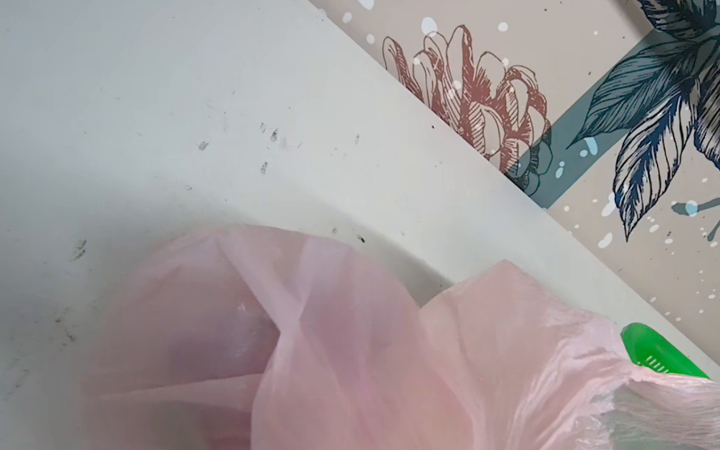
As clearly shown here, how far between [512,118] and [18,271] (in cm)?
51.1

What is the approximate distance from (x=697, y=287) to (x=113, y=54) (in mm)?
811

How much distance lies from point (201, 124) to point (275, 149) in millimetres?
52

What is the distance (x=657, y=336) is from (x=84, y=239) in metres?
0.439

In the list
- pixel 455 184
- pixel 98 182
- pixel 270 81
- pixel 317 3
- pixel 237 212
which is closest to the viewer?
pixel 98 182

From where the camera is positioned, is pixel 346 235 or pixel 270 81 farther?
pixel 270 81

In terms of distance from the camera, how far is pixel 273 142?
1.317 feet

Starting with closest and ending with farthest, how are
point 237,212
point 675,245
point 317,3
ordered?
point 237,212 < point 317,3 < point 675,245

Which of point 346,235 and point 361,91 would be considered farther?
point 361,91

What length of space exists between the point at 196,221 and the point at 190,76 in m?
0.118

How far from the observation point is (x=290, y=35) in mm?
501

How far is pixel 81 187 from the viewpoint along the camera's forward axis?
0.977 ft

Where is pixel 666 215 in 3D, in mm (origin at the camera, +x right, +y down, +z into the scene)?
(457, -17, 641)

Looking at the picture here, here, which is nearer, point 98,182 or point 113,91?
point 98,182

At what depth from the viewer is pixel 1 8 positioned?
33.5 cm

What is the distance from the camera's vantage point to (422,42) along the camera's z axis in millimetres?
577

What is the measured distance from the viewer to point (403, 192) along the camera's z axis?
47.0 centimetres

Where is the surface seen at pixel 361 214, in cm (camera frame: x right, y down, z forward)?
(0.5, -0.8, 41.7)

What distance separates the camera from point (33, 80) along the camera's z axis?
320 millimetres

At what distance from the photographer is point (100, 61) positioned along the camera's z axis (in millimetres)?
354

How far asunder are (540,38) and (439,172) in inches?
7.65

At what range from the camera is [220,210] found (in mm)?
338

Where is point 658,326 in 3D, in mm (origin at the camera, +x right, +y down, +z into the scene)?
(487, 155, 696)
